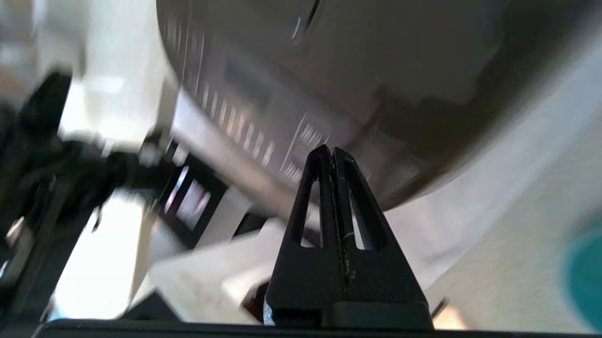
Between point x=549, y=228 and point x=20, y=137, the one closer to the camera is point x=549, y=228.
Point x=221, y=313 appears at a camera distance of 23.7 cm.
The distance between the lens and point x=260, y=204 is 45.0 cm.
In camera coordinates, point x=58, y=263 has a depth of 44.5 cm.
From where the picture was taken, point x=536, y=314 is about 31.6 cm away.
